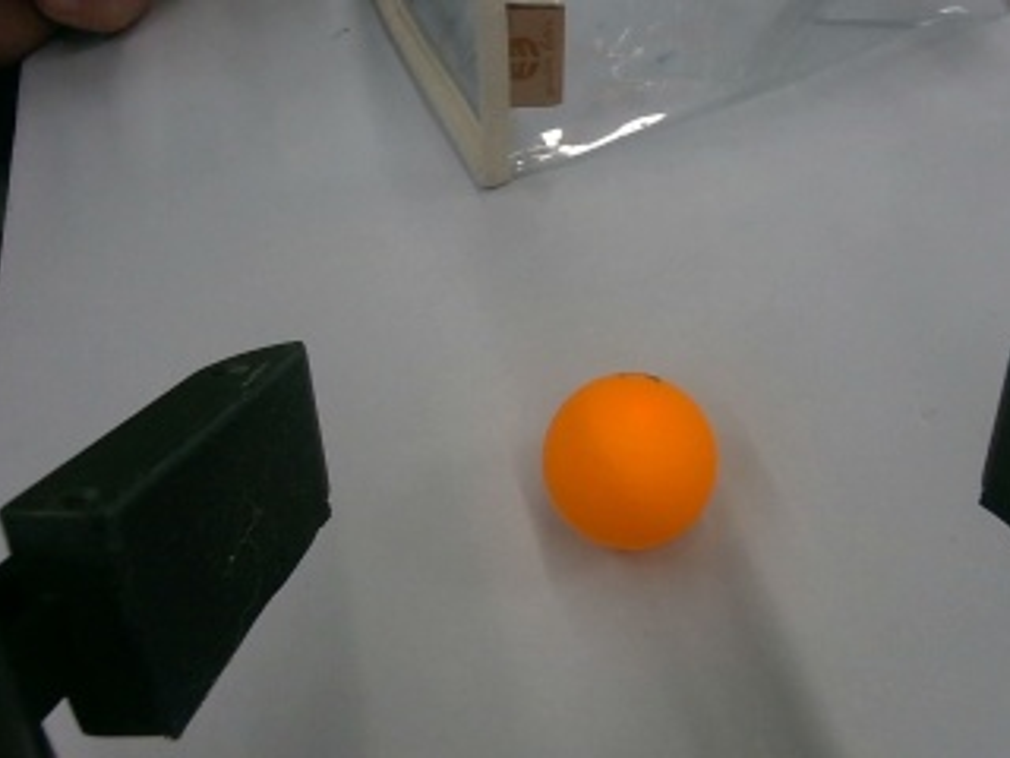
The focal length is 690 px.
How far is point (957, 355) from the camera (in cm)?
19.2
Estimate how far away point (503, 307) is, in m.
0.208
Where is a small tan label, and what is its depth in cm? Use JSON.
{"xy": [547, 42], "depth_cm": 20.3}
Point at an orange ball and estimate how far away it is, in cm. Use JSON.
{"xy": [632, 446], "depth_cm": 14.4}
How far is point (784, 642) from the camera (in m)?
0.154
